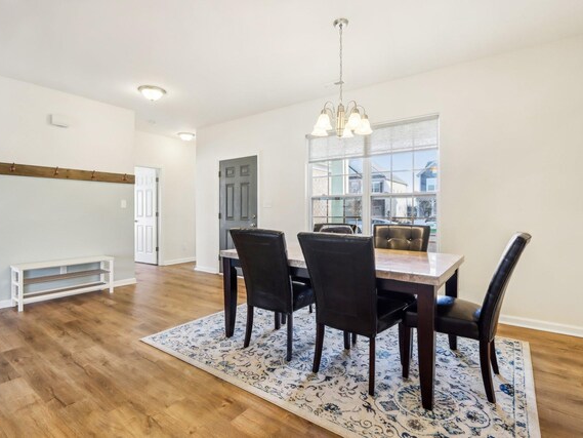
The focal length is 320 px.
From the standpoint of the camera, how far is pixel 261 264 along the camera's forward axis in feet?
7.49

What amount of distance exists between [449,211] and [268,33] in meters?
2.46

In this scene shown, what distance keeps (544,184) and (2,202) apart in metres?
5.50

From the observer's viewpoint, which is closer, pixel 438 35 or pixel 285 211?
pixel 438 35

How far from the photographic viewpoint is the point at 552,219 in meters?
2.93

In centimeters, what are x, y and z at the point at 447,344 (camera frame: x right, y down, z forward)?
(123, 99, 259)

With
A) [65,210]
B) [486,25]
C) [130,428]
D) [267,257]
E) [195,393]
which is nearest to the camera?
[130,428]

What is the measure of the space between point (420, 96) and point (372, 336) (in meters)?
2.79

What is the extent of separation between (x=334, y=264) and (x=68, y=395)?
67.6 inches

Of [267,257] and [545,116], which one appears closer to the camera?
[267,257]

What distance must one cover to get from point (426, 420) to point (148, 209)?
6.12 meters

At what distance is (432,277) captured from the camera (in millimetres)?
1679

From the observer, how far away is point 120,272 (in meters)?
4.52

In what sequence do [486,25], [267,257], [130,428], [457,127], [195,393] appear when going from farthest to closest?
[457,127], [486,25], [267,257], [195,393], [130,428]

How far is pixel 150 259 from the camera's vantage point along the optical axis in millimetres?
6433

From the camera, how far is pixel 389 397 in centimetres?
184

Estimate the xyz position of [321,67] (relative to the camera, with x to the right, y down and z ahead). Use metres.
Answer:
(0.30, -1.58, 3.33)

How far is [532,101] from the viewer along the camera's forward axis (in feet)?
9.81

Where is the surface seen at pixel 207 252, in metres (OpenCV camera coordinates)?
(-1.49, 0.60, 5.58)

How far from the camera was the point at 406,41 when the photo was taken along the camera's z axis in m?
2.86

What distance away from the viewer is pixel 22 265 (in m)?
3.49

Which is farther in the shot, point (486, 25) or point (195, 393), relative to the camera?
point (486, 25)

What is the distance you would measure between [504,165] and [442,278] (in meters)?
1.98
